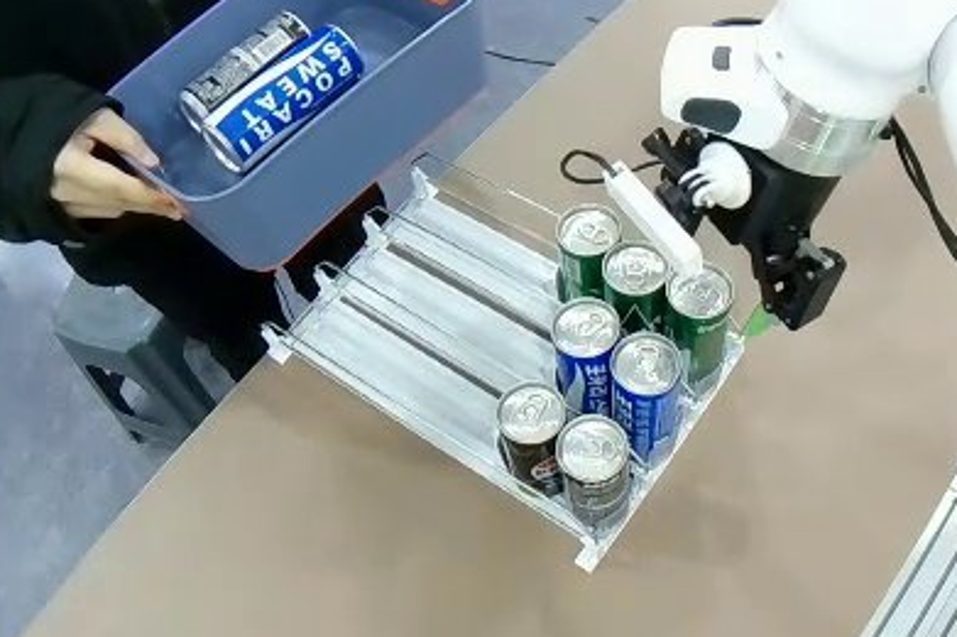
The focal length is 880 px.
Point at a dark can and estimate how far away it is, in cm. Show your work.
Position in the image: (595, 452)
Edge pixels: (564, 473), (628, 468)
Span in pixels = sqrt((628 - 564)^2 + (473 - 468)^2) = 64 px
Real span ≈ 4.5 cm
Distance = focal length * real span / span in pixels = 880 * 4.5 / 64 = 61.9 cm
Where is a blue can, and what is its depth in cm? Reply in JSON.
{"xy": [302, 84], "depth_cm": 63.1}
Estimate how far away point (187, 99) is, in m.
0.64
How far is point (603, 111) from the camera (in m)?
0.92
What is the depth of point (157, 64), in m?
0.62
